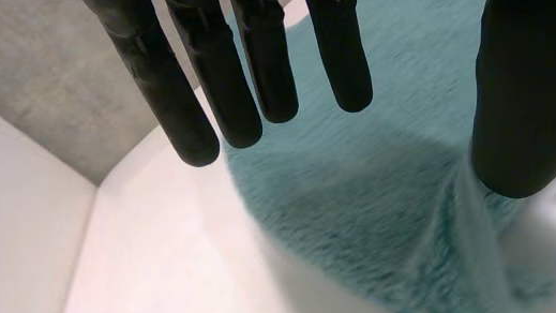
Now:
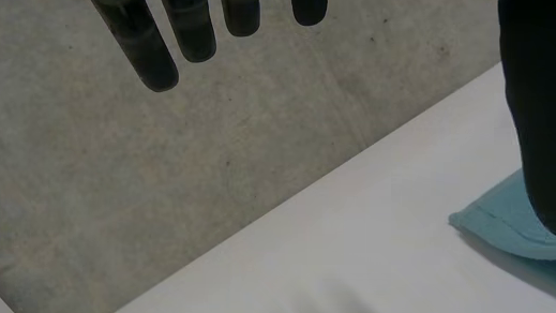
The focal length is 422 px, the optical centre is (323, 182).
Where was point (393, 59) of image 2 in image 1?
out of view
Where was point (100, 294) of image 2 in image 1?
[122, 126]
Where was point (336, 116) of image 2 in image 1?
out of view
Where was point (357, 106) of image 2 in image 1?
out of view
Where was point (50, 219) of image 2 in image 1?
[51, 56]
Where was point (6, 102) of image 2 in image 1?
out of view
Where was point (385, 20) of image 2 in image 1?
out of view
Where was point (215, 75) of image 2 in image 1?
out of view
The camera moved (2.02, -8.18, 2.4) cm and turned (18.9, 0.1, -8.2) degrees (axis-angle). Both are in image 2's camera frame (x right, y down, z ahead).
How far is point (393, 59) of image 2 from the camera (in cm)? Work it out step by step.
Match in image 1: out of view, so can't triangulate
Estimated depth ≈ 71.8 cm
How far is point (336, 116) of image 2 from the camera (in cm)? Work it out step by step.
Match in image 1: out of view, so can't triangulate
Estimated depth ≈ 70.0 cm
